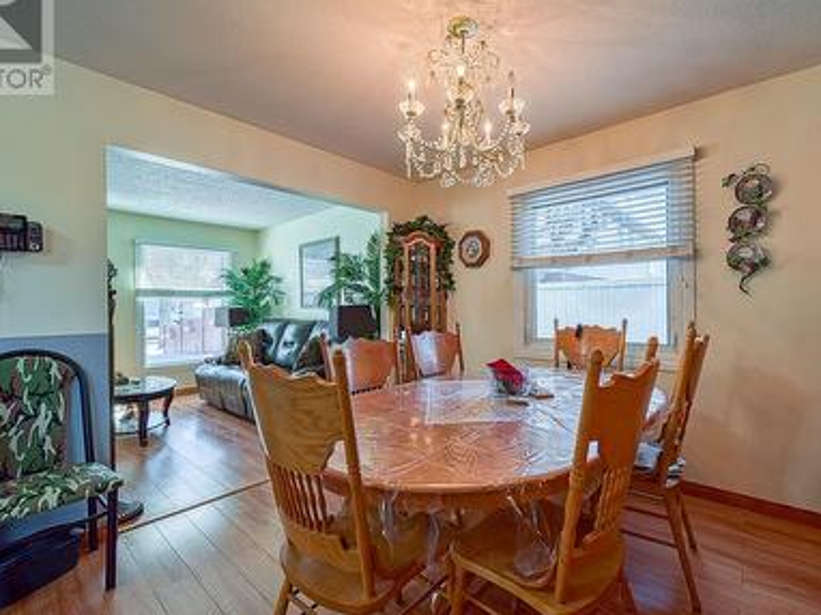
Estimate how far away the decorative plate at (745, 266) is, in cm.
230.5
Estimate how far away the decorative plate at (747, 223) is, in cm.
230.5
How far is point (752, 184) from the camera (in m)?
2.279
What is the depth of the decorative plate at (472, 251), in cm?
355.3
